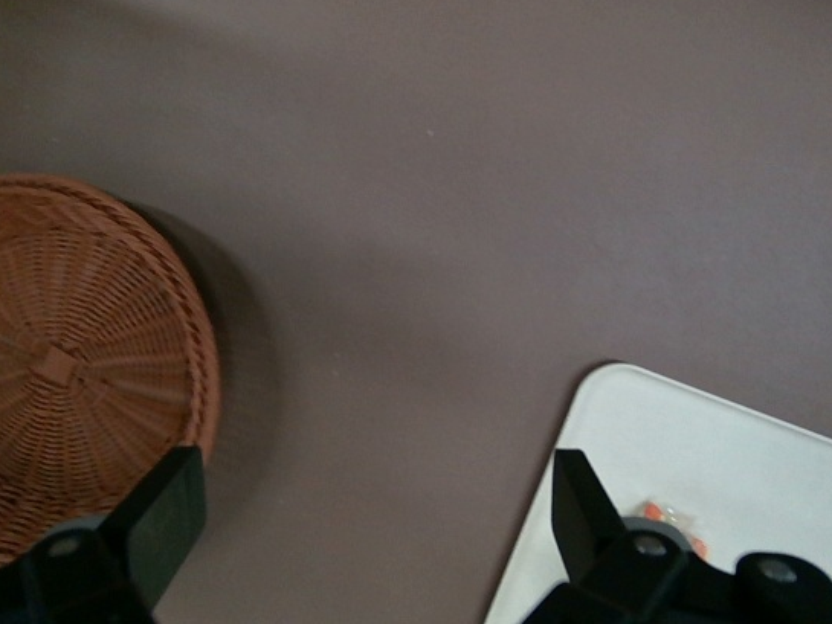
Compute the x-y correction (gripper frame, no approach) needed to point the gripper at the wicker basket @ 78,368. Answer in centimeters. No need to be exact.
Shift 26 cm left and 8 cm down.
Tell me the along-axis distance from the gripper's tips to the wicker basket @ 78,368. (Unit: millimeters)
286 mm more.
